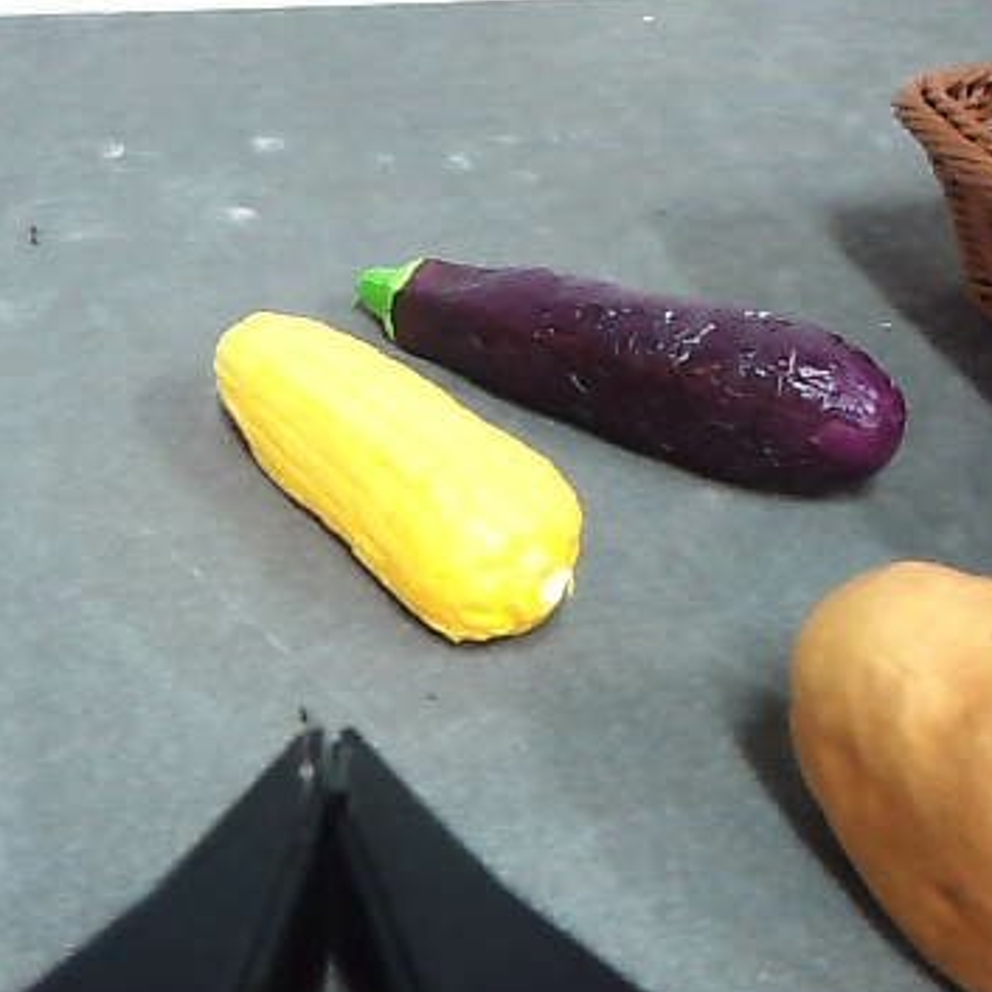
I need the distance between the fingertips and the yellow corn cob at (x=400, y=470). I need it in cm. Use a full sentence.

Distance from the claw tips to the yellow corn cob at (x=400, y=470) is estimated at 15.8 cm.

